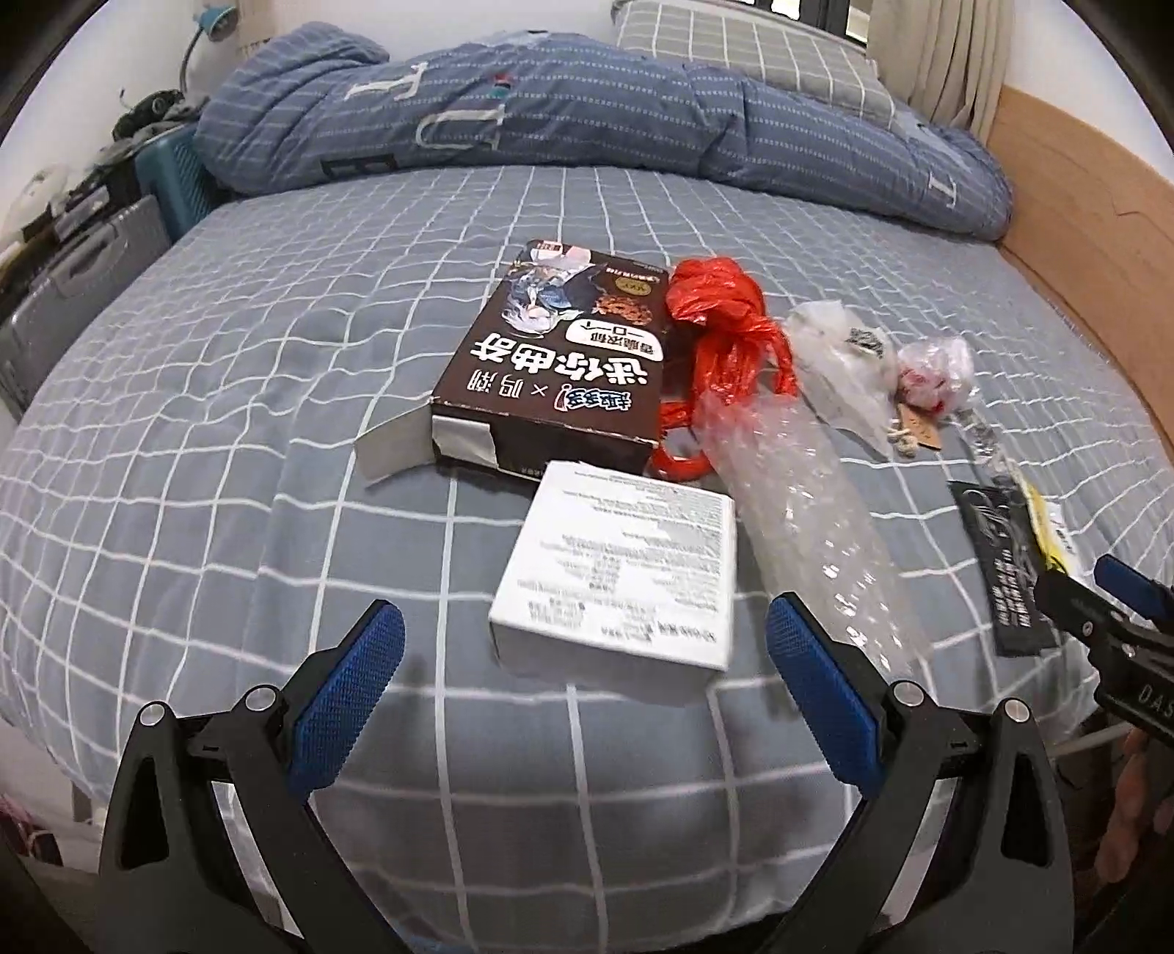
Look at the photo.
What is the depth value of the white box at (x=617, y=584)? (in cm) The white box at (x=617, y=584) sits about 13.2 cm away.
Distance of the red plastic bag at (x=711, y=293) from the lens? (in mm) 213 mm or so.
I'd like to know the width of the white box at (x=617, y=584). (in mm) Maybe 70 mm.
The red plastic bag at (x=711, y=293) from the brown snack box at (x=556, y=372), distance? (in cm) Approximately 9.9 cm.
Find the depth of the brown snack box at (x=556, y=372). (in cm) Estimated at 18.1 cm.
